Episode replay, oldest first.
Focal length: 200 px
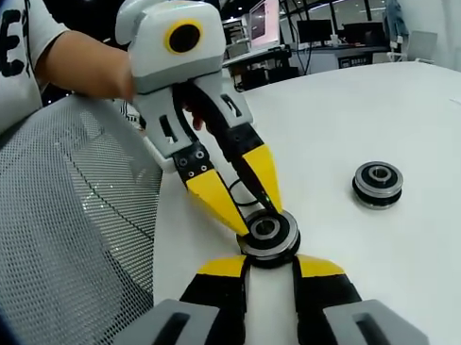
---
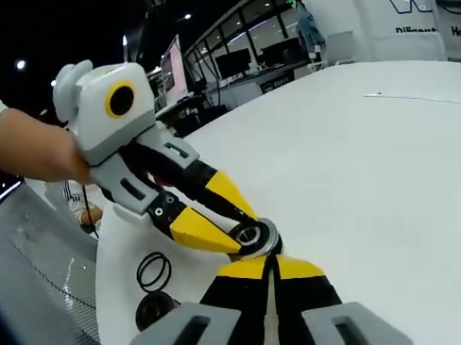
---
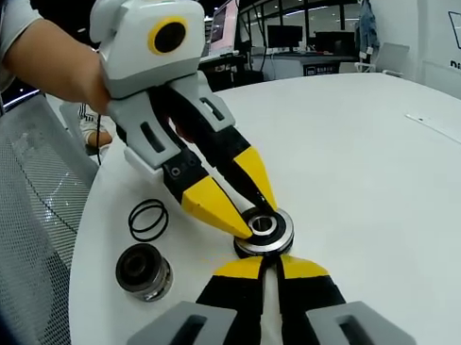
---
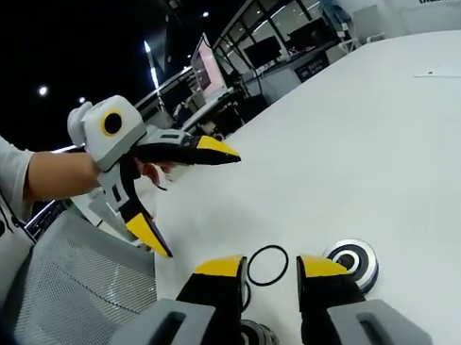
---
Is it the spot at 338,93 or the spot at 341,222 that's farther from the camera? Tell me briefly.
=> I'd go with the spot at 338,93.
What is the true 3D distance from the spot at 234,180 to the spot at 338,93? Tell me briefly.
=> Straight line: 30.7 cm.
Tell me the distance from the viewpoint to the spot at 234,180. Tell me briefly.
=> The depth is 35.7 cm.
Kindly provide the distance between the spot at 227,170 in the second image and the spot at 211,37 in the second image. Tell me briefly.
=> My estimate is 468.8 cm.
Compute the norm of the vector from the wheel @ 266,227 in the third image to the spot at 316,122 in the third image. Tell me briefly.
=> Roughly 24.1 cm.
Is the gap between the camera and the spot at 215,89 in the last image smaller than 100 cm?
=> yes
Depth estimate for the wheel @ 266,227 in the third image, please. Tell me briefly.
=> About 12.9 cm.
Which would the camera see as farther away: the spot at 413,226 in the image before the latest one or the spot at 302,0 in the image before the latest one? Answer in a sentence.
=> My answer is the spot at 302,0 in the image before the latest one.
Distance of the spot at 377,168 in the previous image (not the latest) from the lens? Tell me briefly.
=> Close to 17.8 cm.
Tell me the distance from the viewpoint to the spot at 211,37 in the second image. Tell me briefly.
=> 381.8 cm or so.
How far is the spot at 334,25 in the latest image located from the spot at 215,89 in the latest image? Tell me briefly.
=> They're about 181.4 cm apart.
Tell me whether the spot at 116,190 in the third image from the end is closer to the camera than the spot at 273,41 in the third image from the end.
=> yes
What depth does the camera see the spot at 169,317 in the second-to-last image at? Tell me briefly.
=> Roughly 5.1 cm.
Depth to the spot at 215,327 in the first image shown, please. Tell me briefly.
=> That's 5.6 cm.
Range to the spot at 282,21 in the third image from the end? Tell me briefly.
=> Roughly 254.2 cm.
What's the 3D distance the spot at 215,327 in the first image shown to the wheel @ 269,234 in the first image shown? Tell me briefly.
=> Approximately 7.4 cm.
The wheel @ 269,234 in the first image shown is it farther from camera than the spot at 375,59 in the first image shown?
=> no
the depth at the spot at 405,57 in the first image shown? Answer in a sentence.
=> The camera is 123.0 cm from the spot at 405,57 in the first image shown.
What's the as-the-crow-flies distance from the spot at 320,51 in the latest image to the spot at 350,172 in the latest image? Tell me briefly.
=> It's about 201.9 cm.
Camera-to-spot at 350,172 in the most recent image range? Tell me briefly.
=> Approximately 19.0 cm.
